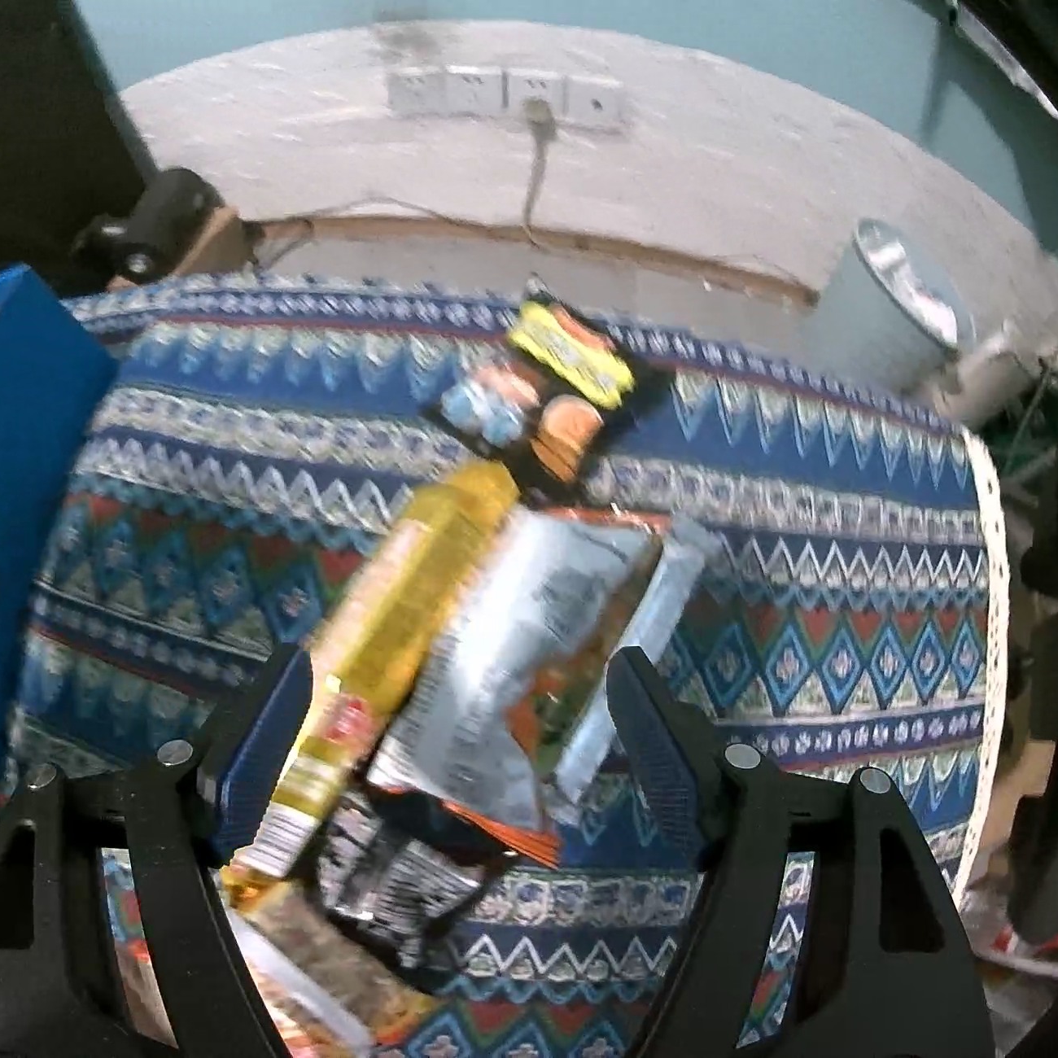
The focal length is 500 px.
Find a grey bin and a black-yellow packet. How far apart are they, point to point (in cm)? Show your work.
Grey bin: pixel (861, 336), depth ≈ 49.2 cm
Black-yellow packet: pixel (544, 405), depth ≈ 20.6 cm
Difference in the image plane ≈ 56.5 cm
Depth difference = 49.2 − 20.6 = 28.6 cm
Total distance = √(difference in the image plane² + depth difference²) = √(56.5² + 28.6²) = 63.3 cm
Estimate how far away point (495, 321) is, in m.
0.252
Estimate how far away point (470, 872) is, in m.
0.153
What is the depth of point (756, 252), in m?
0.651
